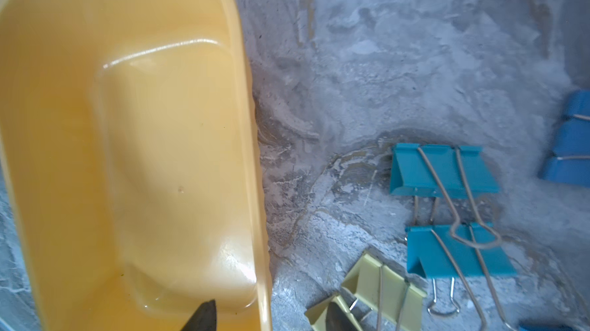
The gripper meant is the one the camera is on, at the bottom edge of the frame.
Centering the tool tip on the blue clip near (412, 181) calls for a sideways translation of 3.4 inches to the right.
